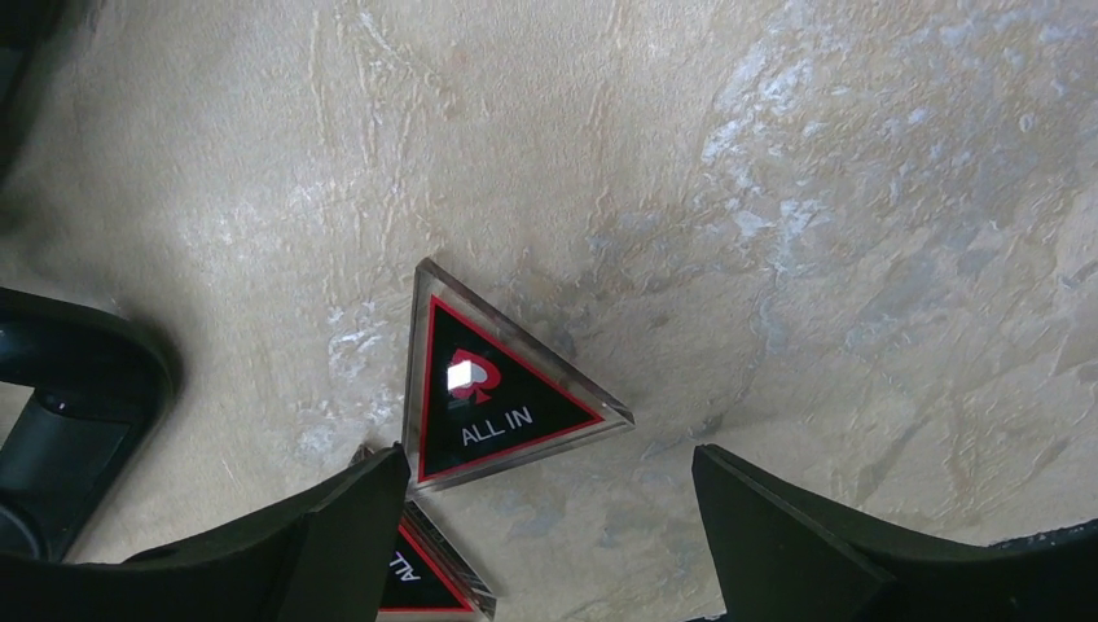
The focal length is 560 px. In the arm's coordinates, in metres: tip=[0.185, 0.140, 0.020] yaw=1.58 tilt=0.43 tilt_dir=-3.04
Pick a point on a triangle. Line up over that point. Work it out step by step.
Triangle: at (505, 407)
Spot straight below the gripper: (551, 440)
Error right in the picture ≈ -0.013 m
Error up in the picture ≈ 0.010 m
Picture right, in the arm's axes = (cos(yaw), sin(yaw)) = (cos(1.58), sin(1.58)) = (-0.009, 1.000)
Picture up, in the arm's axes = (-sin(yaw), cos(yaw)) = (-1.000, -0.009)
Move = error right × picture right + error up × picture up = -0.013 × (-0.009, 1.000) + 0.010 × (-1.000, -0.009) = (-0.010, -0.013) m
New position = tip + move = (0.185, 0.140) + (-0.010, -0.013) = (0.175, 0.127) m
Length of the move = √((-0.010)² + (-0.013)²) = 0.016 m
Already lined up (within 0.02 m)? 0.016 < 0.02, so yes
